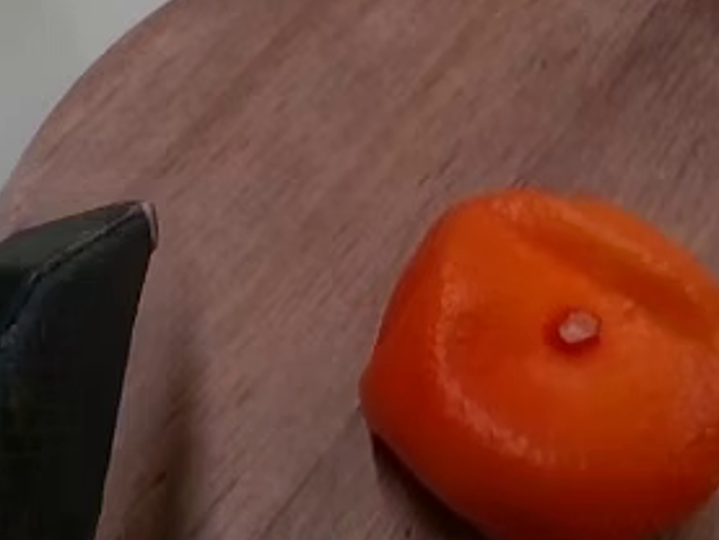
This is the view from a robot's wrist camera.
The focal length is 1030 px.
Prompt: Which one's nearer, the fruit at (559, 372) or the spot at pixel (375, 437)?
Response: The fruit at (559, 372)

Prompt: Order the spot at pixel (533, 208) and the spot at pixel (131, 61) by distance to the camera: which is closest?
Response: The spot at pixel (533, 208)

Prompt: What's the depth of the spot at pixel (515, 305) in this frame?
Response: 10.6 cm

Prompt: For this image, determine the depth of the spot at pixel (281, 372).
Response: 12.9 cm

